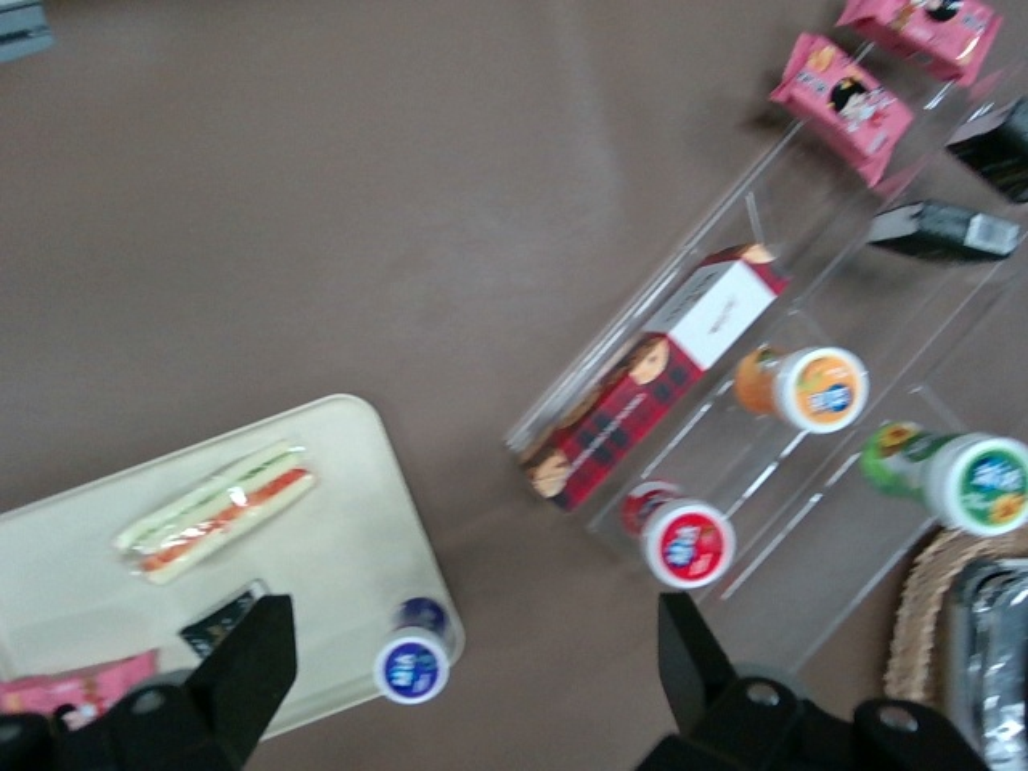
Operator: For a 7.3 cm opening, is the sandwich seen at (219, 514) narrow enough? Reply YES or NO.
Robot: YES
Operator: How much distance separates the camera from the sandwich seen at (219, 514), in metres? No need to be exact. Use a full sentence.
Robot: From where the picture was taken, the sandwich seen at (219, 514) is about 0.48 m away.
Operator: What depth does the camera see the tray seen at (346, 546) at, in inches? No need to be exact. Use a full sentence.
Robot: The z-distance from the camera to the tray seen at (346, 546) is 22 in.
